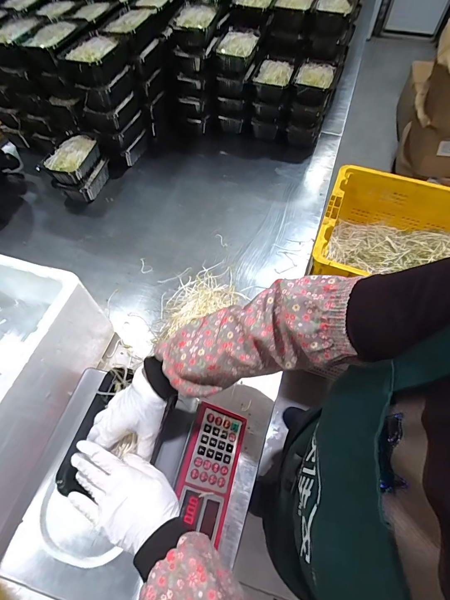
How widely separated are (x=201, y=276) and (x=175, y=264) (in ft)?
0.263

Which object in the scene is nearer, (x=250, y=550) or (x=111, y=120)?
(x=111, y=120)

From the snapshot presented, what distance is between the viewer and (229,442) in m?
0.549

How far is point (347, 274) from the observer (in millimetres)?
729

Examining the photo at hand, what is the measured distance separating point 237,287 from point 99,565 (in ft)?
1.852

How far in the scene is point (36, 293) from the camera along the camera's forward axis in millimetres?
615

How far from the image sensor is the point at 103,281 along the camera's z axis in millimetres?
801

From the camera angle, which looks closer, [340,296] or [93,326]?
[340,296]

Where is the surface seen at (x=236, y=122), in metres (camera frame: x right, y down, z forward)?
(0.040, -0.607, 1.049)

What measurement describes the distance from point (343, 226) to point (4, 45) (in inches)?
42.42

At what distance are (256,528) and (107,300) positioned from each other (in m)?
1.046

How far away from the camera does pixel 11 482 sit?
47.9 centimetres

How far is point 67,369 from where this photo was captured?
1.854ft

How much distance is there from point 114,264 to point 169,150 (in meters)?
0.543

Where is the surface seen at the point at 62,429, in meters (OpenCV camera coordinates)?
(-0.286, 0.227, 0.540)

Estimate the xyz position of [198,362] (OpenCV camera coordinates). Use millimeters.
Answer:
(-34, 82, 401)

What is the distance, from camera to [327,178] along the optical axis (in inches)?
39.60

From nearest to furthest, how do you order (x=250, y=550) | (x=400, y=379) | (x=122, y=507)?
(x=400, y=379), (x=122, y=507), (x=250, y=550)

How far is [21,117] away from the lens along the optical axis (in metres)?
0.962

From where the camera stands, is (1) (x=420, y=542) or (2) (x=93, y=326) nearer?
(1) (x=420, y=542)

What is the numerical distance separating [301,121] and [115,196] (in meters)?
0.652

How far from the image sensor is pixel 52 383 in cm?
52.8

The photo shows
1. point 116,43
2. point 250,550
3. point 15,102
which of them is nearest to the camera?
point 116,43
